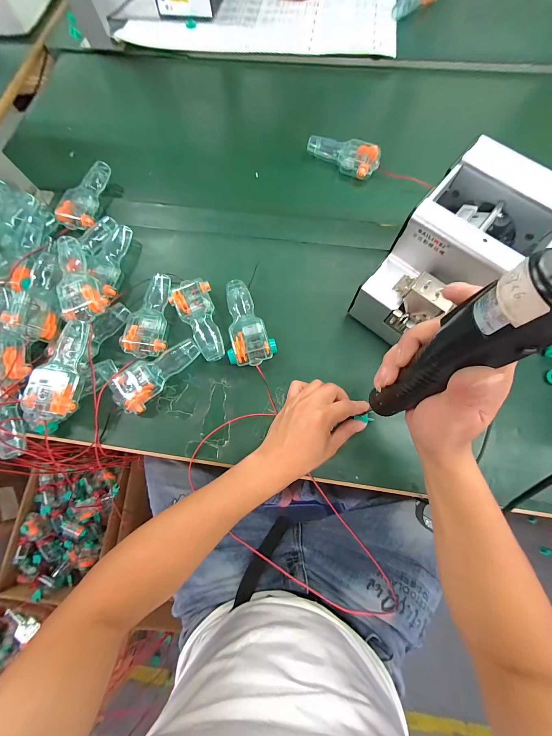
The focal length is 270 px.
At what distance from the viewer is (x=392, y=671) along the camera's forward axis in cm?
38.5

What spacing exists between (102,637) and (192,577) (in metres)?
0.238

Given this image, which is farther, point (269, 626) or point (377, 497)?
point (377, 497)

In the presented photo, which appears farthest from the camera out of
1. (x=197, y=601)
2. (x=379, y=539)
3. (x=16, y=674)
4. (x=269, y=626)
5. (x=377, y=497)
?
(x=377, y=497)

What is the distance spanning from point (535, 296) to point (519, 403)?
1.100 ft

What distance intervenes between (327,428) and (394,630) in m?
0.364

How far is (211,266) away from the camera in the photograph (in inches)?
17.13

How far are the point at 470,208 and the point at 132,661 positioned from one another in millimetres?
1291

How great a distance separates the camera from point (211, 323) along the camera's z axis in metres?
0.385

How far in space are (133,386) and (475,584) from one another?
1.350 feet

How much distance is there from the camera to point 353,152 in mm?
464

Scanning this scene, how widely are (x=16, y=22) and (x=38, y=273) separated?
27.27 inches

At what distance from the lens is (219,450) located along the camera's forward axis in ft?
1.168

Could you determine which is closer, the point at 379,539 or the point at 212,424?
the point at 212,424

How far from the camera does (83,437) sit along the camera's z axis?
0.389 meters

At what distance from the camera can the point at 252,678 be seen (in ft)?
0.899

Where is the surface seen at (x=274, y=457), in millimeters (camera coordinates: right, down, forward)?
(-2, 99, 304)

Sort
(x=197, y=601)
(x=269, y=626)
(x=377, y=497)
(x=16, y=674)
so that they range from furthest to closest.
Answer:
(x=377, y=497) > (x=197, y=601) > (x=269, y=626) > (x=16, y=674)

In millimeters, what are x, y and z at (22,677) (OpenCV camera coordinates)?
(-190, 232, 205)

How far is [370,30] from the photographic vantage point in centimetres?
57.8

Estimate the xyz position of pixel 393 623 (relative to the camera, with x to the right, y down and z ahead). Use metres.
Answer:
(0.172, 0.375, 0.402)

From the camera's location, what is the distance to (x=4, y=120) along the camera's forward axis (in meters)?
0.539
